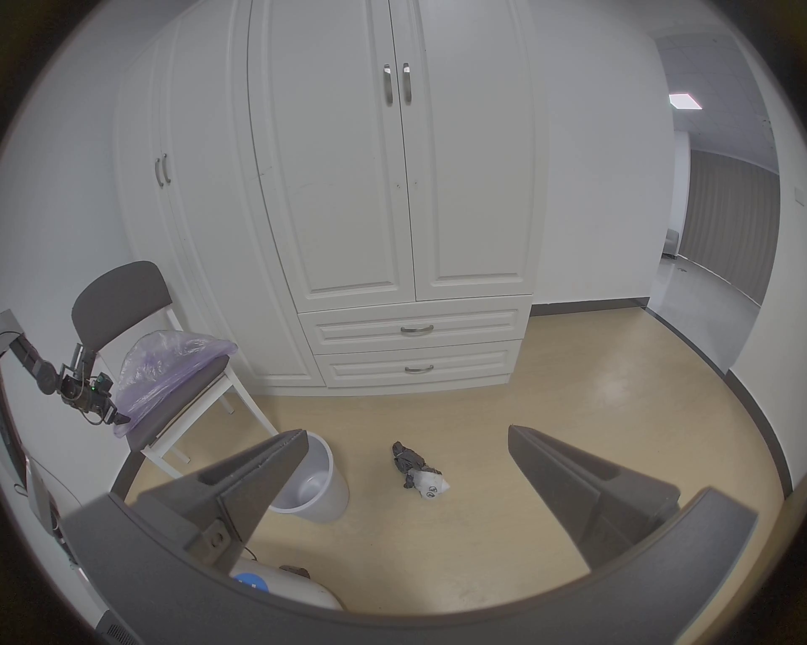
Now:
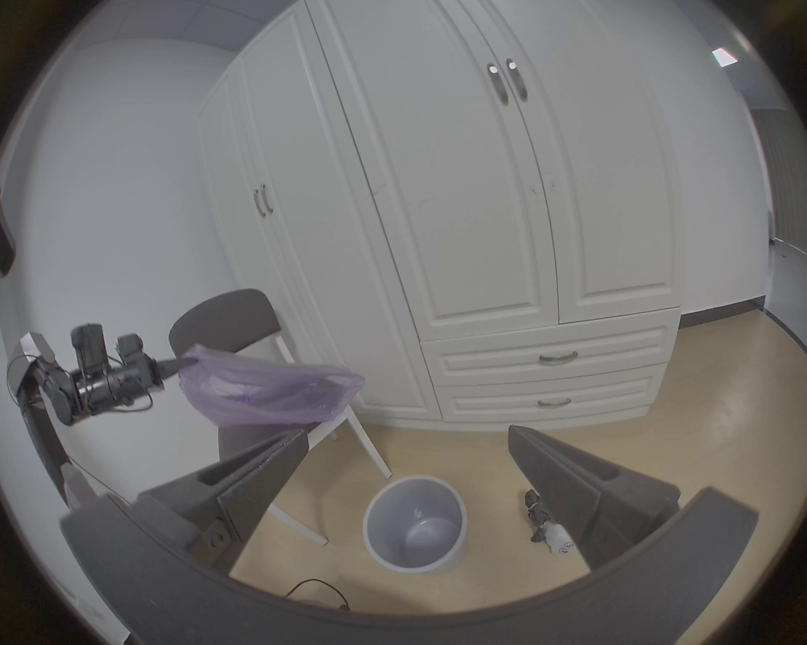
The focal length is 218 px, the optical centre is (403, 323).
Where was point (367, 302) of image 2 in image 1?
[251, 275]
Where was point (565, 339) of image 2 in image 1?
[422, 314]
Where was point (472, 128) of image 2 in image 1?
[353, 125]
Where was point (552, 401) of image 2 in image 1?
[418, 367]
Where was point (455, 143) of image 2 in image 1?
[336, 137]
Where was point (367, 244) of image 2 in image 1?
[251, 221]
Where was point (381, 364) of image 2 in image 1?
[266, 334]
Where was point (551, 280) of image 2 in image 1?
[408, 264]
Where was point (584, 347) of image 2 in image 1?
[440, 321]
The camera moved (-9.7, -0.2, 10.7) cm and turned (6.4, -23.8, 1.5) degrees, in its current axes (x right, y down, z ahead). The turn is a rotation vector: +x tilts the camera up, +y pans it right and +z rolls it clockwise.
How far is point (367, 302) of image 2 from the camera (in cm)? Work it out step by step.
Match in image 1: (251, 275)
Lens distortion: too large to triangulate
Depth by eye ~ 66.7 cm
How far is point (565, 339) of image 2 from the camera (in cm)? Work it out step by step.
Match in image 1: (422, 314)
Lens distortion: too large to triangulate
Depth by eye ~ 50.2 cm
